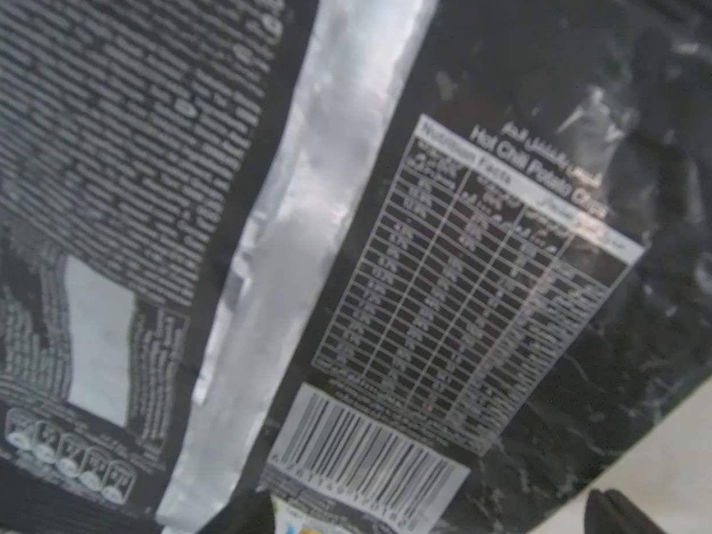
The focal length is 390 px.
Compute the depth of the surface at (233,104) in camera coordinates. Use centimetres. 7.4 cm
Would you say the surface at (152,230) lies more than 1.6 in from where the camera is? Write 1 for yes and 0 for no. 1
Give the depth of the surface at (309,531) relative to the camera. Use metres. 0.116 m
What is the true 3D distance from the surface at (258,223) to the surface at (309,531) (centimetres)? 8.9 cm
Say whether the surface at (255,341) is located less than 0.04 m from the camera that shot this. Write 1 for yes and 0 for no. 0
